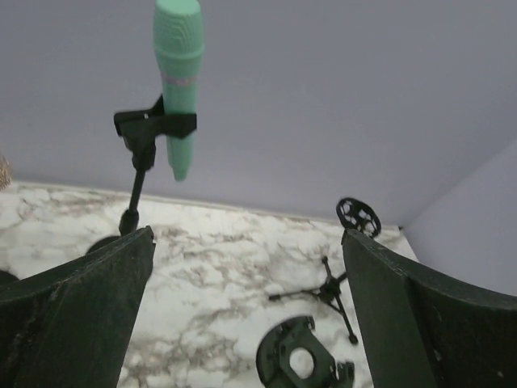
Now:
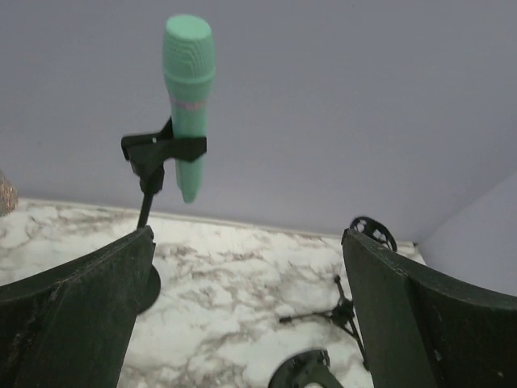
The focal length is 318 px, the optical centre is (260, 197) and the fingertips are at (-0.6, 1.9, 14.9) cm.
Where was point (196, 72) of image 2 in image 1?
[186, 47]
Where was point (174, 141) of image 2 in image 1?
[166, 117]
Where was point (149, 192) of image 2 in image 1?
[141, 169]
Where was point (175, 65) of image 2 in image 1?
[166, 40]
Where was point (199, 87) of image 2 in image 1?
[189, 63]
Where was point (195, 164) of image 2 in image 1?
[186, 141]
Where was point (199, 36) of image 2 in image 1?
[189, 12]
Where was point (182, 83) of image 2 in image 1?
[173, 58]
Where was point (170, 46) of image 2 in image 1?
[160, 21]
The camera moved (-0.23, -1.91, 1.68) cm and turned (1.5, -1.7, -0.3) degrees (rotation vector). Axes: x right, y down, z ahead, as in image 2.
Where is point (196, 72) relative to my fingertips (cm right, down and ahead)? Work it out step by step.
In image 1: (186, 47)
Lens distortion: small, but the parallax is too slight for a reliable depth
Depth by eye ≈ 25.8 cm
Right of the camera ≈ -5.2 cm
Down from the camera ≈ -10.3 cm
From the fingertips = (right, down, depth) − fingertips = (-5.2, -10.3, 25.8) − (-0.6, 1.9, 14.9) = (-4.6, -12.2, 10.9) cm
Would closing now pinch that exact spot? no
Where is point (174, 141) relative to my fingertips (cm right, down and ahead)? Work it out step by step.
In image 1: (166, 117)
Lens distortion: small
Corrected for the turn = (166, 117) rotated by (-1.5, 1.7, 0.3) degrees = (177, 126)
Shift in y = 126 − 141 = -15 px
Pixels from centre = 126 − 197 = -71 px
Depth = (focal length × move down − pixels from centre × move ahead) ÷ shift = (318 × (-1.91) − (-71) × 1.68) ÷ (-15) = (-607.38 − (-119.28)) ÷ (-15) = -488.1 ÷ (-15) = 32.5 cm
Right of the camera = (x − centre x) × depth ÷ focal length = (174 − 260) × 32.5 ÷ 318 = -8.8 cm
Down from the camera = (y − centre y) × depth ÷ focal length = (141 − 197) × 32.5 ÷ 318 = -5.7 cm
From the fingertips = (right, down, depth) − fingertips = (-8.8, -5.7, 32.5) − (-0.6, 1.9, 14.9) = (-8.2, -7.6, 17.6) cm
Would closing now pinch that exact spot? no
